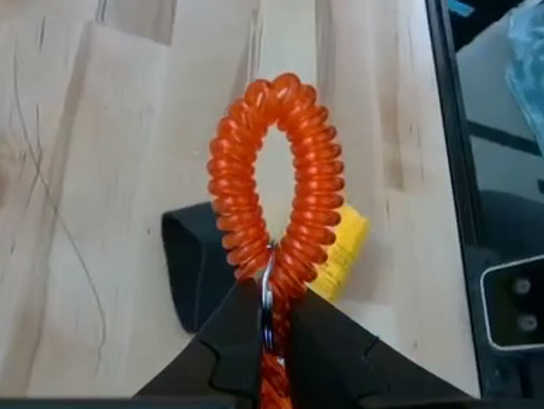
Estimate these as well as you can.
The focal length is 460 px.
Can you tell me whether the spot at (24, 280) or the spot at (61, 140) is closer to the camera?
The spot at (24, 280), by the look of it.

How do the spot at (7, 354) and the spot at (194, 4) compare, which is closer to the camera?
The spot at (7, 354) is nearer the lens.

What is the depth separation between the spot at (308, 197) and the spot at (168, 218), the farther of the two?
The spot at (168, 218) is farther by 3.6 inches.

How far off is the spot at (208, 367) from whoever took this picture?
The depth is 2.5 inches.

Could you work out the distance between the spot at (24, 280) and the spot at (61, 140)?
About 2.5 inches.

